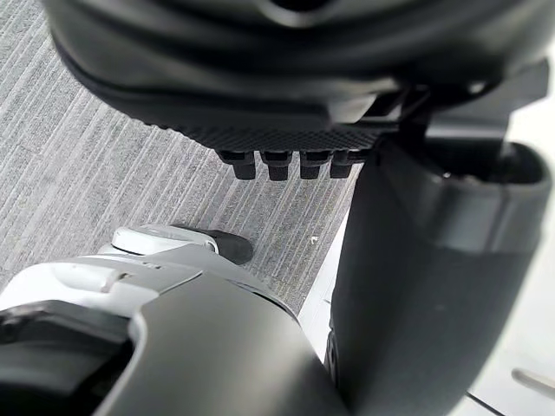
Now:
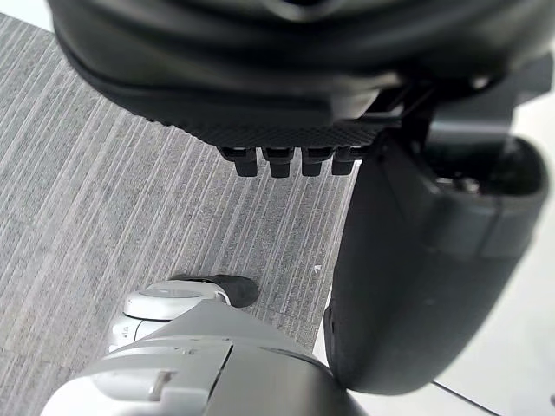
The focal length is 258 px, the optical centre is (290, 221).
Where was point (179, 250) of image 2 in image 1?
[180, 201]
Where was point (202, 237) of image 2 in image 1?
[204, 191]
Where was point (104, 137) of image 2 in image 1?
hidden
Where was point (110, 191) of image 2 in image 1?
[118, 131]
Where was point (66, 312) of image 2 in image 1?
[65, 243]
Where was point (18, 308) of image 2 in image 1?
[20, 232]
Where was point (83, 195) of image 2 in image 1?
[91, 131]
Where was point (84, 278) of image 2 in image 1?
[85, 213]
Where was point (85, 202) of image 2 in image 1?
[92, 138]
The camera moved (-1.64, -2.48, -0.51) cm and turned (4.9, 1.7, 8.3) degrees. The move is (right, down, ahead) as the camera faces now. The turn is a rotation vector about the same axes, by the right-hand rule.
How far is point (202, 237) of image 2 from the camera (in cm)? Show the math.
In image 1: (204, 191)
Lens distortion: small
Without the rotation = (204, 191) rotated by (-4.9, -1.7, -8.3) degrees = (194, 226)
Disparity in y = 226 - 237 = -11 px
Pixels from centre = 226 - 221 = 5 px
Depth = (focal length * move down - pixels from centre * move ahead) / disparity = (258 * (-2.48) - 5 * (-0.51)) / (-11) = (-639.84 - (-2.55)) / (-11) = -637.29 / (-11) = 57.9 cm
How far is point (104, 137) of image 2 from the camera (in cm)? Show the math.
In image 1: hidden, so can't triangulate
Estimated depth: about 57.9 cm
